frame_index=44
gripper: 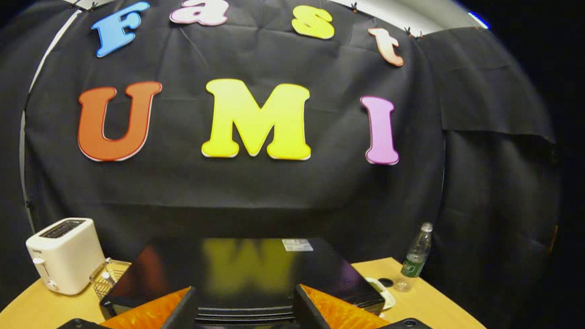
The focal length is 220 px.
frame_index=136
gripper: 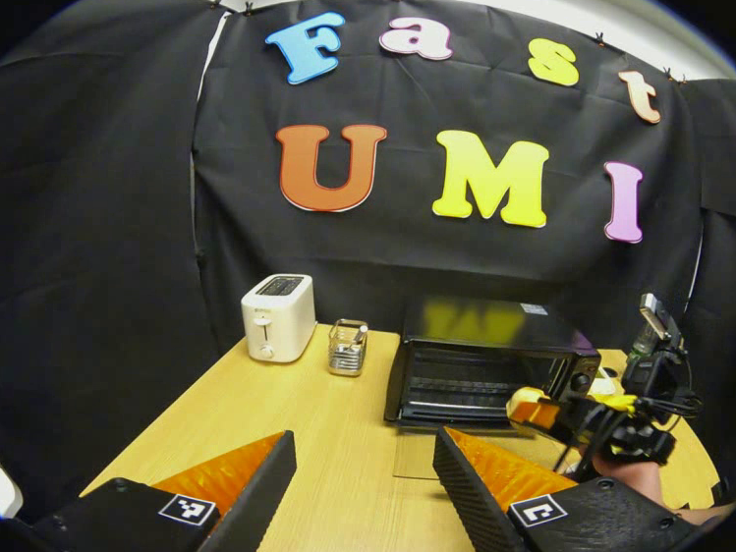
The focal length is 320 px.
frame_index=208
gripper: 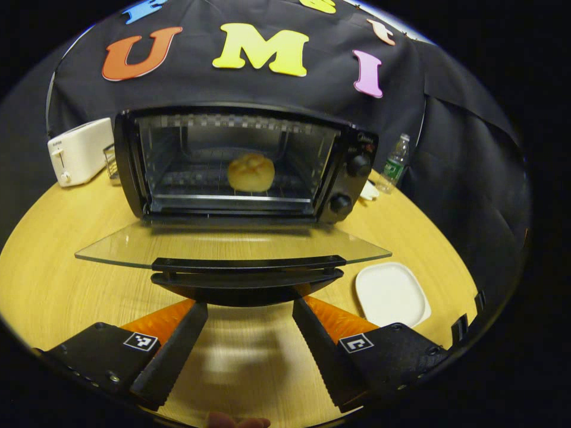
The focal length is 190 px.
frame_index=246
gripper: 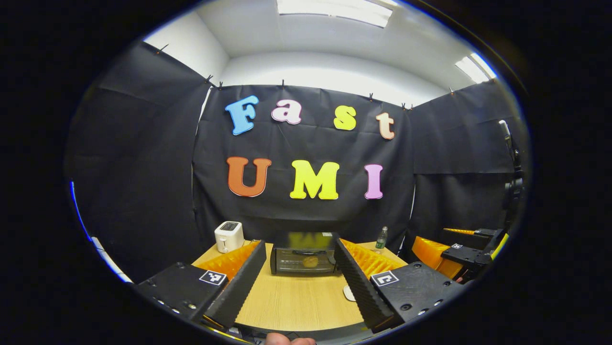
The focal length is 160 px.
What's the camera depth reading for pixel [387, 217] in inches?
Roughly 42.2 inches from the viewpoint.
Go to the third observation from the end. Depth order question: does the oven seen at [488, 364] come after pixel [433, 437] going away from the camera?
Yep.
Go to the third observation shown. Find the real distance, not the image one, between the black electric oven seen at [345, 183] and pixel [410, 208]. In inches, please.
The distance is about 14.8 inches.
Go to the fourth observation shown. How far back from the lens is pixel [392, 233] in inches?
41.7 inches or so.
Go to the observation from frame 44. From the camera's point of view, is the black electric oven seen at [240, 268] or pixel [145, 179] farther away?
Pixel [145, 179] is further.
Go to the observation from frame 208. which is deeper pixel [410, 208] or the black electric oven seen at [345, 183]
Pixel [410, 208] is the more distant one.
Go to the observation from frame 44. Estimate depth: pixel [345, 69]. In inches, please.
Depth: 29.8 inches.
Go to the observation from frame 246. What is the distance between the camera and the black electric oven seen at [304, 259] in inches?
Roughly 22.0 inches.
